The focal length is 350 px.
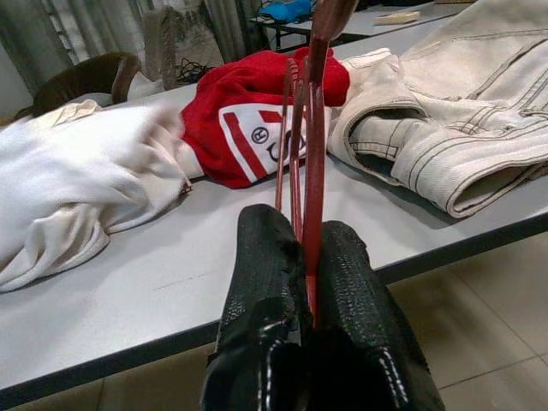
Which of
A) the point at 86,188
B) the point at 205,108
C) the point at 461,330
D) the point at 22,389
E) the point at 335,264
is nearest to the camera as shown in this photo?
the point at 335,264

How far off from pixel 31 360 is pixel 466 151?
0.280 metres

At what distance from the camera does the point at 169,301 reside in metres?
0.213

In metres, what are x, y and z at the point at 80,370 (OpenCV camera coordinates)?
(-0.102, 0.090, 0.188)

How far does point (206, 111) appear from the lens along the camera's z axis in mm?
326

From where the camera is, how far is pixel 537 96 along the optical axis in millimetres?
295

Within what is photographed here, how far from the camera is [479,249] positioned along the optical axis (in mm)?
208

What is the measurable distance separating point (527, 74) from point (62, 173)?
408 millimetres

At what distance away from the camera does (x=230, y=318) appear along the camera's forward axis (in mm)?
60

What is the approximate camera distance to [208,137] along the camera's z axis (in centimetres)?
32.1

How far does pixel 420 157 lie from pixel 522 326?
906mm

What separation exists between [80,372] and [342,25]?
0.210 metres

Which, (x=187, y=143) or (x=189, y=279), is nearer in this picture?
(x=189, y=279)

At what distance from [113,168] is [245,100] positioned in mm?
121

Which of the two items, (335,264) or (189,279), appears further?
(189,279)

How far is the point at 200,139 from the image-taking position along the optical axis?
330mm

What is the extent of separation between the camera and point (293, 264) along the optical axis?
0.069m

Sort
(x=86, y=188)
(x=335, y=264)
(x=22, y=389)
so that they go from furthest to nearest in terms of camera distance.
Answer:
(x=86, y=188) → (x=22, y=389) → (x=335, y=264)

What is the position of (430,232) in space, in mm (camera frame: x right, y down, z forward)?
(99, 18, 213)

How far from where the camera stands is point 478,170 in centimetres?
19.3

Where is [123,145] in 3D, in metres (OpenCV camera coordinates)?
(-0.116, -0.046, 0.276)

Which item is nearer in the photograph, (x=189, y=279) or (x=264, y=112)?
(x=189, y=279)

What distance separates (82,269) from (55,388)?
88 millimetres
